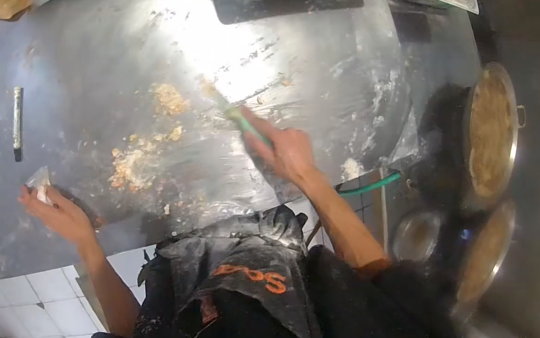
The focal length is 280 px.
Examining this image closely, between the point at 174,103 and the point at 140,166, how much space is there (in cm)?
13.1

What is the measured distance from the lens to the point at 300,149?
1.593 feet

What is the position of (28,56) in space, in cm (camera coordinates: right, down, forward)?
(-45.9, -22.3, 36.7)

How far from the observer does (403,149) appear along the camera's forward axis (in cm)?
66.3

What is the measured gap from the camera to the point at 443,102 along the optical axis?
38.00 inches

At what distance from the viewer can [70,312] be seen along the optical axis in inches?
52.76

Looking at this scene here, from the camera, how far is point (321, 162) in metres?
0.592

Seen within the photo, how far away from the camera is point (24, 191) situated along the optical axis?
15.43 inches

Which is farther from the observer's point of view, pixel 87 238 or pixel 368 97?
pixel 368 97

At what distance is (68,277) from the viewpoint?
1256 mm

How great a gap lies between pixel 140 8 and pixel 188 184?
35.2 cm

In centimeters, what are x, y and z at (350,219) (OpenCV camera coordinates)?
(12.7, 7.7, 42.7)

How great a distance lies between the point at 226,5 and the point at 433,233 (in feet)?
3.479

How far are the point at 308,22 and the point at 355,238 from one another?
0.435 metres

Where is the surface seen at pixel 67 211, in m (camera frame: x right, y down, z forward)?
(-0.359, 0.079, 0.409)

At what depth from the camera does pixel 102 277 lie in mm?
392

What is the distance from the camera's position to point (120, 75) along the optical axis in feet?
1.452

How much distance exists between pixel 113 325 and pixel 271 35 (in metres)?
0.600

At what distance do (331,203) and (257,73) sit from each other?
27.1cm
